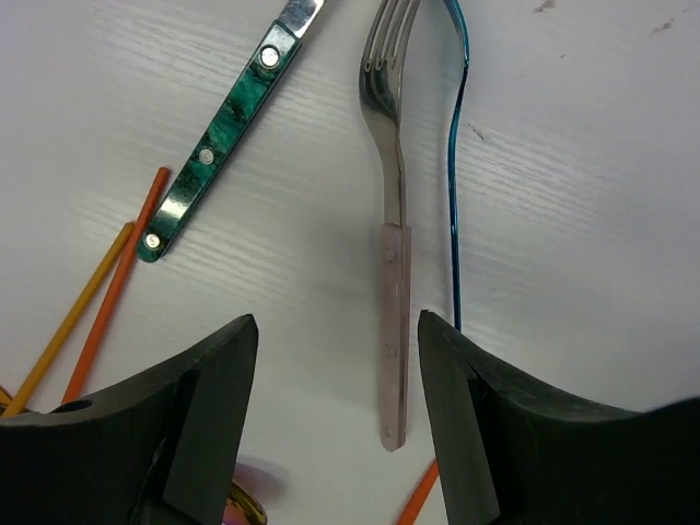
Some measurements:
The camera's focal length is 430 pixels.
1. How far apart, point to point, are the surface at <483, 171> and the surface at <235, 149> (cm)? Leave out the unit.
10.4
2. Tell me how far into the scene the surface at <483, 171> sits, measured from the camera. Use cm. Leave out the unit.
17.9
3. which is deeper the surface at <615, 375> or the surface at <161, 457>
surface at <615, 375>
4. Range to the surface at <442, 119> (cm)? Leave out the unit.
17.3
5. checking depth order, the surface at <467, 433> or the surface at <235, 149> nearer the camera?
surface at <467, 433>
